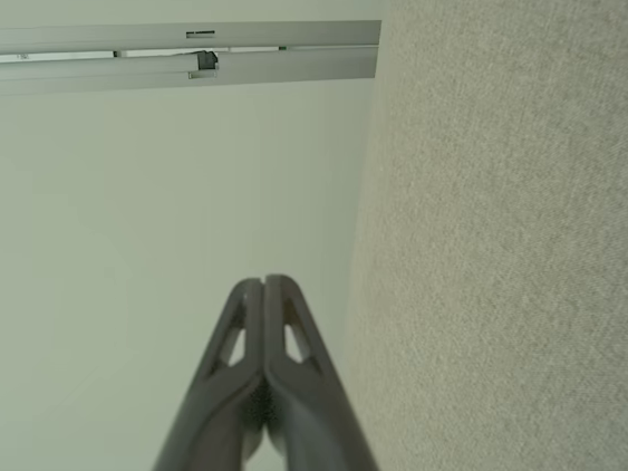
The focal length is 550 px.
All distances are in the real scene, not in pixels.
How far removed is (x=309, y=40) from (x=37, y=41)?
33.7cm

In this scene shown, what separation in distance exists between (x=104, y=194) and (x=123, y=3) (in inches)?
10.16

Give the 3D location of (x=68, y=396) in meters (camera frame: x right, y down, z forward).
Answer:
(-0.441, 0.292, 0.941)

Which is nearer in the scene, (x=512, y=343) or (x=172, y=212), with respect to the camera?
(x=512, y=343)

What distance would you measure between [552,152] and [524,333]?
0.232ft

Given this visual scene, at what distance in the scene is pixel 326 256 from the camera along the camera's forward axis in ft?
2.899

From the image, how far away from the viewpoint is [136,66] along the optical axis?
67.6 centimetres

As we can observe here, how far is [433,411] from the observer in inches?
12.26

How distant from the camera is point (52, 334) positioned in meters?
0.864

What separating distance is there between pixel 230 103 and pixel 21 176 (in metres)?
0.304

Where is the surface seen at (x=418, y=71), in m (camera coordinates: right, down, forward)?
(0.057, -0.091, 0.319)

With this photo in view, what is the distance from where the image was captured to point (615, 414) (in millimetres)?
184

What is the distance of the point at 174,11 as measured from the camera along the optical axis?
658 mm

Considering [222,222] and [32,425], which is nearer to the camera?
[222,222]

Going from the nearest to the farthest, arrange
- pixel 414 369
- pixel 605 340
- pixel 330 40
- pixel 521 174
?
pixel 605 340, pixel 521 174, pixel 414 369, pixel 330 40

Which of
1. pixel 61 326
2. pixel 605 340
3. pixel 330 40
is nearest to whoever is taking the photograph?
pixel 605 340

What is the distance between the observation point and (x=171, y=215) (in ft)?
2.609

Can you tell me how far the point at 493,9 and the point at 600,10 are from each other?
0.066m

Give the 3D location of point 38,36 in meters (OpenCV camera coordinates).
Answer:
(-0.335, -0.243, 0.639)

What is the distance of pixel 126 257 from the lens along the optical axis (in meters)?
0.819

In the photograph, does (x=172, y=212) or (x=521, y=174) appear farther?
(x=172, y=212)

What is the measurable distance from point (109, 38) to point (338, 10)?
0.932 ft

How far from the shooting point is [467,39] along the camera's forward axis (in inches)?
10.28
